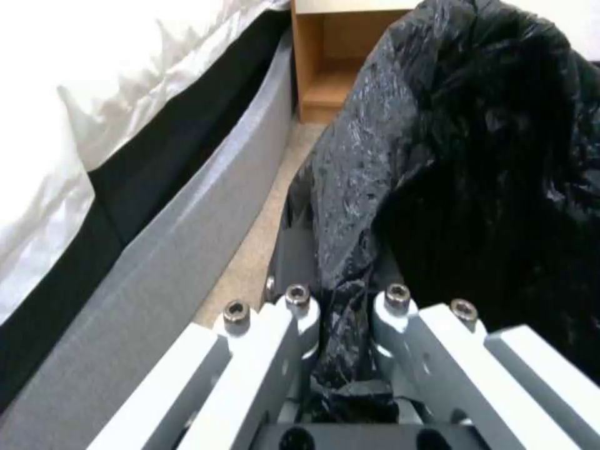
* **deeper object, pixel [110, 400] vs pixel [179, 177]:** Pixel [179, 177].
* **distance pixel [335, 45] to pixel [447, 407]:** 127.1 cm.
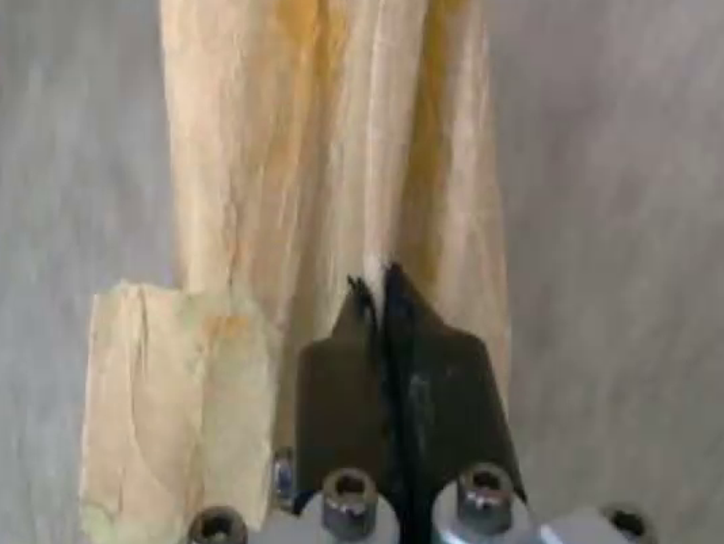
* **deeper object, pixel [533, 240] vs pixel [347, 383]:** Pixel [533, 240].
* **distance pixel [347, 383] to pixel [346, 453]:** 1.4 cm.
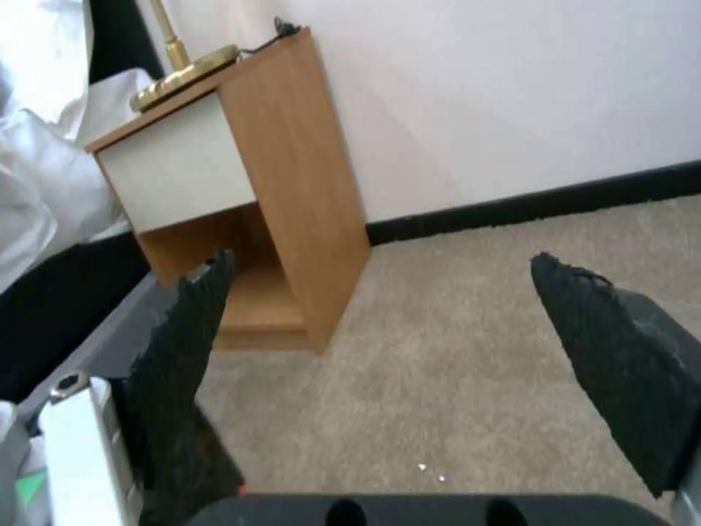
* **deeper object, pixel [149, 117] vs pixel [403, 131]:** Pixel [403, 131].
* **distance pixel [684, 348] to pixel [349, 170]:** 82.8 cm.
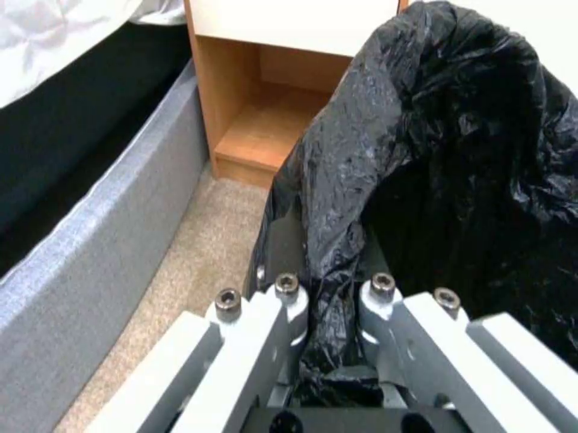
* **deeper object, pixel [392, 70] vs pixel [146, 195]:** Pixel [146, 195].
* **distance pixel [356, 154] to pixel [217, 281]:** 51.8 cm.
